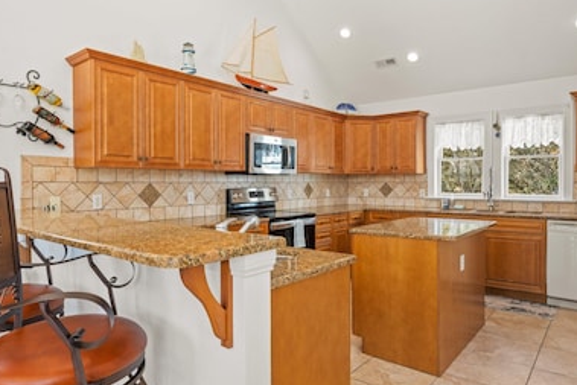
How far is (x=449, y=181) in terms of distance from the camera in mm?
5663

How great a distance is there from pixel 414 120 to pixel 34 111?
177 inches

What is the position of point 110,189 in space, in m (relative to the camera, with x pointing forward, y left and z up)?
(3.49, 1.56, 0.03)

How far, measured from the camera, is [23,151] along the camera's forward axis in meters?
2.93

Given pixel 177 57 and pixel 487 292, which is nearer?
pixel 177 57

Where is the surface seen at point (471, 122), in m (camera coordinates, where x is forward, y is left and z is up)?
(5.48, -2.45, 0.95)

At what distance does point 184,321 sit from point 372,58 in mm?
4890

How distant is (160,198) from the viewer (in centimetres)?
390

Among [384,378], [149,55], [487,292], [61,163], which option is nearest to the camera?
[384,378]

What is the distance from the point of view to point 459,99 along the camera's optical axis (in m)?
5.53

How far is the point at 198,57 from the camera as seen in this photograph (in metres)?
4.18

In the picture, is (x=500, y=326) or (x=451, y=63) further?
(x=451, y=63)

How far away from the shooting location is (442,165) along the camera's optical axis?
18.8 ft

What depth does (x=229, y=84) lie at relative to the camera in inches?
163

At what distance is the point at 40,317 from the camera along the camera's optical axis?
1628 millimetres

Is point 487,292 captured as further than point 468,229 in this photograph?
Yes

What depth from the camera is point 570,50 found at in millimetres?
4519

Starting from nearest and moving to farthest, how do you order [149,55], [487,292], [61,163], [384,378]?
1. [384,378]
2. [61,163]
3. [149,55]
4. [487,292]

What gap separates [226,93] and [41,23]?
166 cm

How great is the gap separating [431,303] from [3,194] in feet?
8.06

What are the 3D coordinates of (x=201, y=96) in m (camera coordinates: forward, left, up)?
(3.84, 0.84, 0.92)

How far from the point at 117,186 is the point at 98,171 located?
0.22 meters

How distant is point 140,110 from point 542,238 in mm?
4222
